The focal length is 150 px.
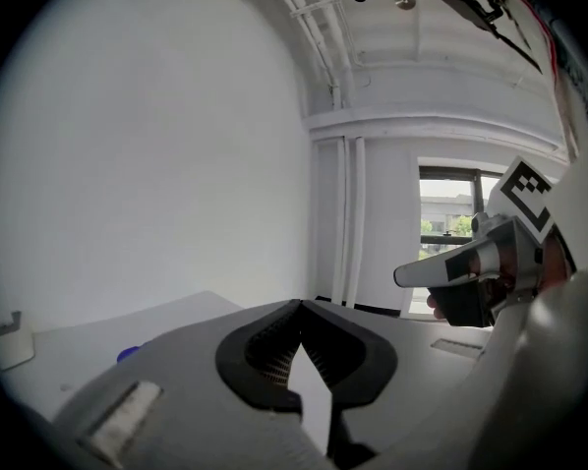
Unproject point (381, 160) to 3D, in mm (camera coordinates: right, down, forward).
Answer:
(905, -771, 1307)

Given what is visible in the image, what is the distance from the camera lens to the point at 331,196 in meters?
1.612

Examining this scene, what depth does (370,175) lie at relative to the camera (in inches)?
53.89

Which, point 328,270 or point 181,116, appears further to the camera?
point 328,270

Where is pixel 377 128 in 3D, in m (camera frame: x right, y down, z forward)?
(0.776, -0.996, 1.087)

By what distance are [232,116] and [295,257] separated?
1.050 metres

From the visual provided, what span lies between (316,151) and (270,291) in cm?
151.4

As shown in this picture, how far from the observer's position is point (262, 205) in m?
0.825

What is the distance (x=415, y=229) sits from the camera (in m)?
1.233

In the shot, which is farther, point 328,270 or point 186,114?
point 328,270

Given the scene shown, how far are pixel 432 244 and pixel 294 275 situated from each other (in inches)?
61.63

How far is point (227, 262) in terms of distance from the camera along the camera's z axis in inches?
25.08

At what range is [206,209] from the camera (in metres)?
0.532

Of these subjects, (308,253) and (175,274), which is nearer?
(175,274)

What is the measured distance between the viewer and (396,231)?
131.2 cm

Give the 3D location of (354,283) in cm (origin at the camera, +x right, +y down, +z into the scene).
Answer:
(60.5, 49.3, 139.4)

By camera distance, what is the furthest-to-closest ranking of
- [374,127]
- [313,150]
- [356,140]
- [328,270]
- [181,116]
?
[328,270]
[313,150]
[356,140]
[374,127]
[181,116]

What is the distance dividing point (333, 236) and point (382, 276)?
2.240 feet

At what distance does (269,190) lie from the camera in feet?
2.890

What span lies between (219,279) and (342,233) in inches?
45.45

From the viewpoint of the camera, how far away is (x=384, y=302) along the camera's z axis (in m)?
1.404

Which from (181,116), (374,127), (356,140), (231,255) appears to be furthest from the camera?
(356,140)

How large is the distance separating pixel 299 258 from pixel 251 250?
0.613 metres
